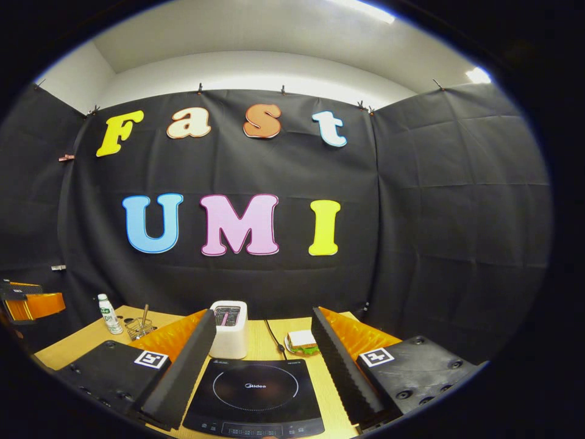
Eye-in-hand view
3D dist the toaster at pixel <230, 329> to the surface at <272, 340> ... 23.2 cm
the toaster at pixel <230, 329> depth estimate ... 45.2 cm
straight-line distance the surface at <121, 279> to the surface at <328, 280> ... 110.9 cm
depth of the surface at <305, 296> ... 95.2 cm
camera-to-surface at <328, 280> distance ... 98.9 cm
the surface at <197, 103> range from camera ... 85.3 cm
the surface at <139, 299> observed depth ... 69.7 cm
farthest of the surface at <272, 340> and the surface at <177, 291> ... The surface at <177, 291>
